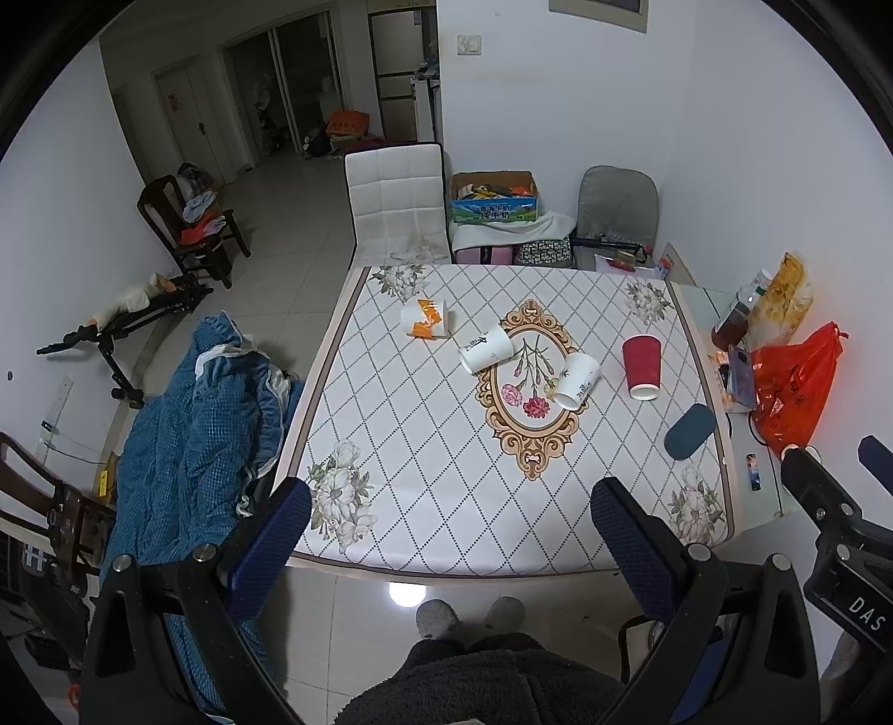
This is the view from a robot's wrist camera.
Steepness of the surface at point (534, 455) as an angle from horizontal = 0 degrees
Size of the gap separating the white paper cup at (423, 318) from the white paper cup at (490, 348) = 7.0 centimeters
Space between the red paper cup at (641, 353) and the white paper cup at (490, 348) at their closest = 23.4 centimeters
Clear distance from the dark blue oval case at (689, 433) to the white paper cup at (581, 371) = 17.7 centimeters
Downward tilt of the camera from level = 54 degrees
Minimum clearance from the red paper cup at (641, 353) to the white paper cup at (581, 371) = 7.6 centimeters
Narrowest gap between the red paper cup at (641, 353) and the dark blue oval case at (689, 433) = 7.2 centimeters
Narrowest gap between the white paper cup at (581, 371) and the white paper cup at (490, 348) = 10.1 centimeters
